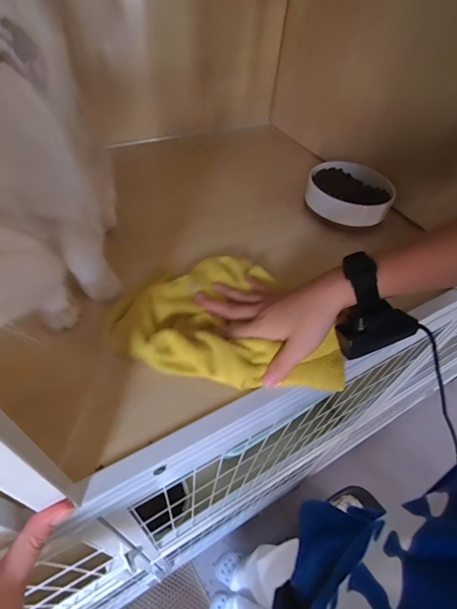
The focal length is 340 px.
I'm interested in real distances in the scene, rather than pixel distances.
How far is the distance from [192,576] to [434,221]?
1.393 m

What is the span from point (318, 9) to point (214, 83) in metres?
0.229

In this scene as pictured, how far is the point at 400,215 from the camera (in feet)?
1.867

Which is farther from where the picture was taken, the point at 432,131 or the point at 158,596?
the point at 158,596

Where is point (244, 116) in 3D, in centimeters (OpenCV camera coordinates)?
(3.5, -40.1, 72.2)

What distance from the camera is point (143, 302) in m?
0.361

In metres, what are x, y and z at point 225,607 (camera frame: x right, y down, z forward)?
(-0.010, 0.899, 1.004)

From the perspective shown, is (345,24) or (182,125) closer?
(345,24)

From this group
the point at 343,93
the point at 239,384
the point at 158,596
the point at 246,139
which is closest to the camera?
the point at 239,384

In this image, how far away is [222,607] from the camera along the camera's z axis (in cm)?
101.5

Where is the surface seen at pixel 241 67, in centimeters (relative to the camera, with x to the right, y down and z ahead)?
(2.6, -46.2, 66.0)

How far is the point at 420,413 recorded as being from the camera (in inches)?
50.48

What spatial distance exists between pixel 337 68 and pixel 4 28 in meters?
0.572

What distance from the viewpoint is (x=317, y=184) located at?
20.40 inches

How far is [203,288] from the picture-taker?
0.409 m

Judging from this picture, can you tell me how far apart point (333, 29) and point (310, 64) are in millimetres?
97

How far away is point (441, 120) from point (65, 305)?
0.506 meters

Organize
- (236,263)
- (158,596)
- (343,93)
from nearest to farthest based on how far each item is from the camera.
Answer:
(236,263) → (343,93) → (158,596)

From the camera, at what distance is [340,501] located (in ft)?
4.113

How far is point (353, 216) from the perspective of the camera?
1.707ft

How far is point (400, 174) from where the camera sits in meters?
0.614

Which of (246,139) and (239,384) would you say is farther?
(246,139)

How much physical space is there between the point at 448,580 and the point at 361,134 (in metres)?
0.656
